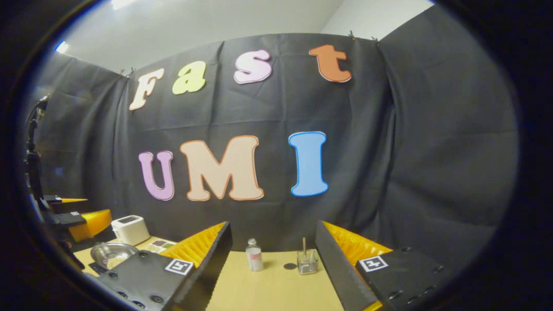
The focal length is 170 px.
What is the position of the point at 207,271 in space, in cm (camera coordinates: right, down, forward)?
(-4.1, 7.9, 7.0)

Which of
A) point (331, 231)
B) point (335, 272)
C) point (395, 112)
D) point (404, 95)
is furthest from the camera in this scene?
point (395, 112)

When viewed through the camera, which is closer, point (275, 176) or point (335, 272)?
point (335, 272)

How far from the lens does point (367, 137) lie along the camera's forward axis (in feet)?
2.067

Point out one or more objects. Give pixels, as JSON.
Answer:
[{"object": "table", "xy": [271, 299]}, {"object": "pot", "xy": [114, 254]}]

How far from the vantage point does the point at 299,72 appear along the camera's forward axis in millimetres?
657

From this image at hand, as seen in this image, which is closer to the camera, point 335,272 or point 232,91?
point 335,272

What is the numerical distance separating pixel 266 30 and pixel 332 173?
1.037 metres

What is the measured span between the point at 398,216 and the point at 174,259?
2.662 ft

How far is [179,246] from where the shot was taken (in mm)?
86

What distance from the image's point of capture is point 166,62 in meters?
0.734

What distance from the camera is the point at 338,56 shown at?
24.95 inches

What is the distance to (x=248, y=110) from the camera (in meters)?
0.682

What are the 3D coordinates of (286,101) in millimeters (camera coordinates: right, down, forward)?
(43, -259, 666)

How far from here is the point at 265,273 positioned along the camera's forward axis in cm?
53.1

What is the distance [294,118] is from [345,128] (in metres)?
0.226

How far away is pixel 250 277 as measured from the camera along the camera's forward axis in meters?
0.497

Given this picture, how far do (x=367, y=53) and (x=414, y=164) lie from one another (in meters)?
0.638
